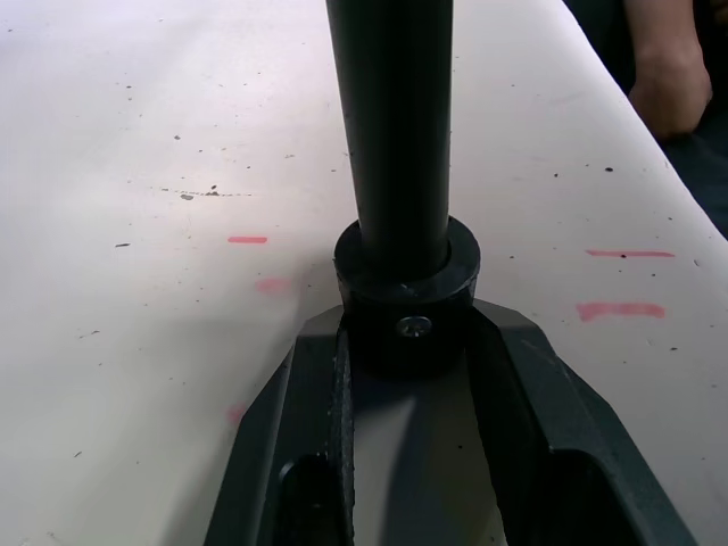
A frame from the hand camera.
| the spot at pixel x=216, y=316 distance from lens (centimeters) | 10.9 |
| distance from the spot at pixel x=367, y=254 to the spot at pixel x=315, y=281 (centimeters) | 3.6 |
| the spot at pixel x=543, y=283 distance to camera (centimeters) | 11.4 |
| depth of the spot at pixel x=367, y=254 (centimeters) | 8.2 |
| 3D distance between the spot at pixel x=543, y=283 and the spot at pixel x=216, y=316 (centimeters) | 8.2 |
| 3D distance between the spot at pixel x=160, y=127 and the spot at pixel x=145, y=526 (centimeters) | 13.7 |
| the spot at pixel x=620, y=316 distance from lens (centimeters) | 10.6 |
